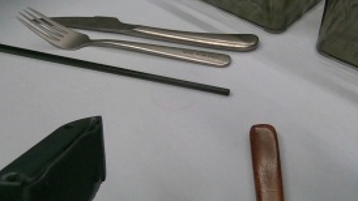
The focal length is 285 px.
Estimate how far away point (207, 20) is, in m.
0.256
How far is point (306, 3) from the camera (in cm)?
23.6
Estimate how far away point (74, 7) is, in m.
0.299
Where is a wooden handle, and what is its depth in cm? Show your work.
Location: (268, 190)
Edges: (256, 194), (282, 192)
Apparent size = sqrt((282 - 256)^2 + (194 - 192)^2) = 26 px
Physical size: about 1.3 cm
Depth = focal length * physical size / apparent size = 285 * 1.3 / 26 = 14.2 cm
